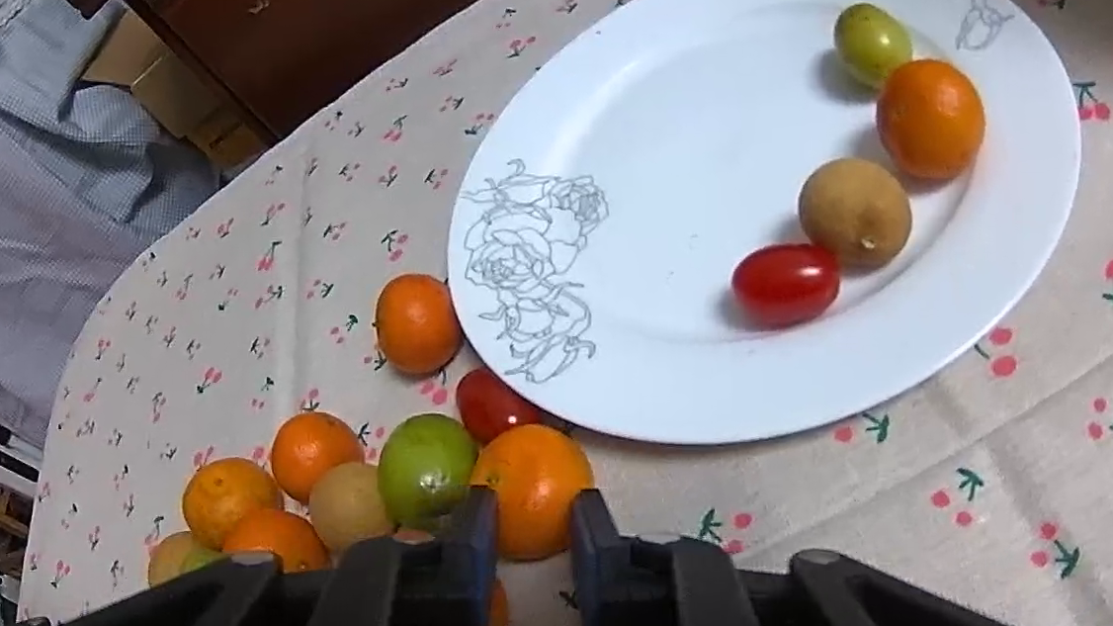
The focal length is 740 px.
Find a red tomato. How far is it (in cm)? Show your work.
Location: (784, 285)
Opposite edges: (779, 244), (794, 325)
Span in the image = sqrt((794 - 779)^2 + (325 - 244)^2) = 82 px
Real span ≈ 2.0 cm
Depth = focal length * real span / span in the image = 740 * 2.0 / 82 = 18.0 cm
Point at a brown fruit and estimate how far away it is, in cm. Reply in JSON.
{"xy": [855, 209], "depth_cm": 15.8}
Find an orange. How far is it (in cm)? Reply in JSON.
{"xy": [932, 111], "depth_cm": 15.7}
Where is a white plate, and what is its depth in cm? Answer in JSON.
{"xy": [663, 150], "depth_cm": 23.5}
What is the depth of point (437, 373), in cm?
23.8
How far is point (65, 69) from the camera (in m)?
0.54
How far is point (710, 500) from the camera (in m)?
0.17
